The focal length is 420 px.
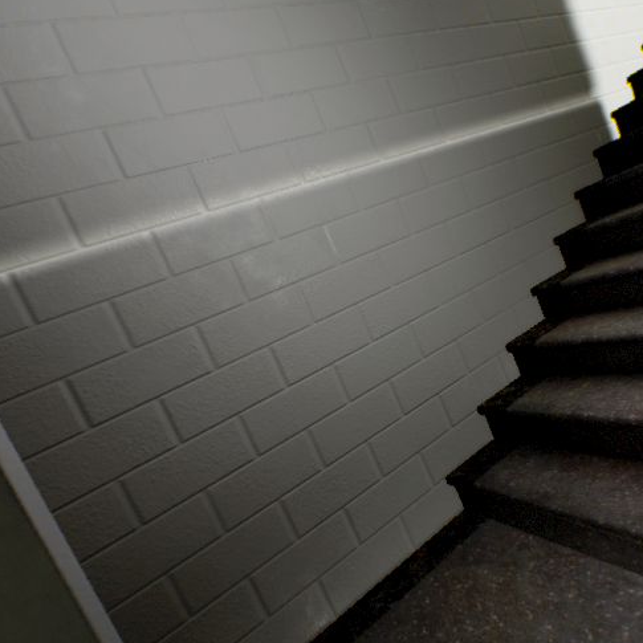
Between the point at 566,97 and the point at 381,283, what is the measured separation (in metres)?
1.74

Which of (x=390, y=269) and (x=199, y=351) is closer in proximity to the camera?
(x=199, y=351)

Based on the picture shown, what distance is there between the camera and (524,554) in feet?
4.57

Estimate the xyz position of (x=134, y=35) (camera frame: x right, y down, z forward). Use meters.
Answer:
(-0.61, -0.93, 1.47)

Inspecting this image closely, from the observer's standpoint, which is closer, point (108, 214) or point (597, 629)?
point (597, 629)

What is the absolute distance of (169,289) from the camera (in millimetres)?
1404

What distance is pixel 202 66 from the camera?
1.56 m

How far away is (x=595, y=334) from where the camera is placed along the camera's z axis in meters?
1.62

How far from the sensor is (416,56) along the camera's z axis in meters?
1.99

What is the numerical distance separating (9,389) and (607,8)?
3753mm

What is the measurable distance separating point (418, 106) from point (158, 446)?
177 cm

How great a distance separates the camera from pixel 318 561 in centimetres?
148

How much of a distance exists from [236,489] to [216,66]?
1479 millimetres

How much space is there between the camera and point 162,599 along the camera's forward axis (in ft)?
4.16

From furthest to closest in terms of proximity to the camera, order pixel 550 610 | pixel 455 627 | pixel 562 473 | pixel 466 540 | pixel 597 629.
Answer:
pixel 466 540
pixel 562 473
pixel 455 627
pixel 550 610
pixel 597 629

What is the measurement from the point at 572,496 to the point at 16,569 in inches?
57.5

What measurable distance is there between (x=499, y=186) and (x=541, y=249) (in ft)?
1.33

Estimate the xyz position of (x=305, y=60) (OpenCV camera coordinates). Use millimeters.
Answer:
(-59, -1020, 1739)

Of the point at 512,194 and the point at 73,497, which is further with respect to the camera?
the point at 512,194

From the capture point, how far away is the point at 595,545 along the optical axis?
4.08 ft

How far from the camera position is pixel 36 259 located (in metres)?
1.26

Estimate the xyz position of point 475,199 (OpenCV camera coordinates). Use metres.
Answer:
(0.74, -0.57, 2.04)

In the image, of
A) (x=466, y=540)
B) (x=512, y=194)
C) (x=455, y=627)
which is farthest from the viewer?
(x=512, y=194)
